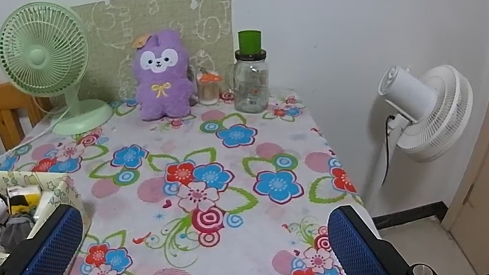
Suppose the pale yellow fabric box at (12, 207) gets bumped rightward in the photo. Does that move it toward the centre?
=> yes
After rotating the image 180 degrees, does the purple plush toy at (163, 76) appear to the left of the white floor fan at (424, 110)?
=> no
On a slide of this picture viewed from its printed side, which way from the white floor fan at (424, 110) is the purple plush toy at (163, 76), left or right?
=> left
